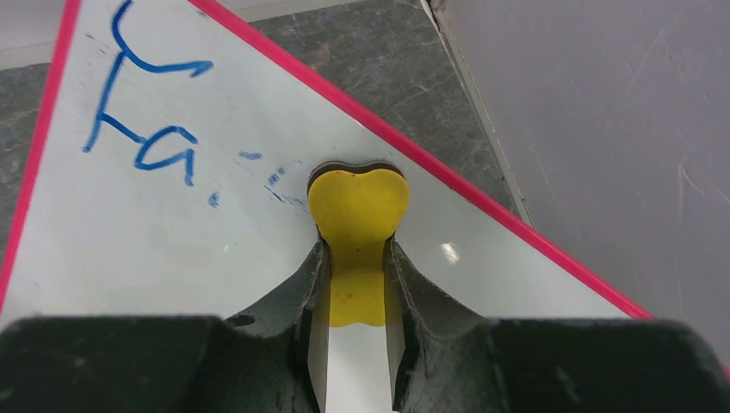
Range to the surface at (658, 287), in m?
0.327 m, roughly.
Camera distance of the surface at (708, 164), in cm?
Roughly 26.3 cm.
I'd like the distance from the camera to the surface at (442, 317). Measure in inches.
3.0 in from the camera.
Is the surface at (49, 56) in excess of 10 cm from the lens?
yes
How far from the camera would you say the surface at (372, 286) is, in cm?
Roughly 14.4 cm.
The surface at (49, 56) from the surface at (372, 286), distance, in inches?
Roughly 14.7 in.
